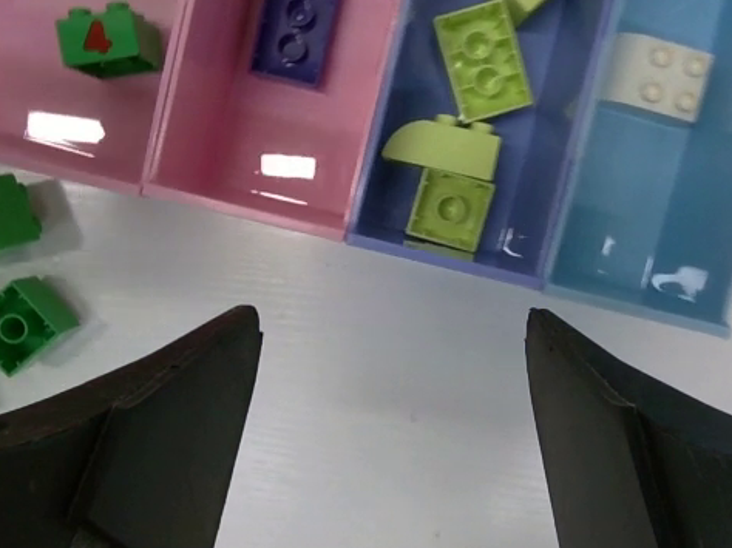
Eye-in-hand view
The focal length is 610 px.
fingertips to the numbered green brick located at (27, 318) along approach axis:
2.5 in.
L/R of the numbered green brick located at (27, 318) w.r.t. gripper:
Left.
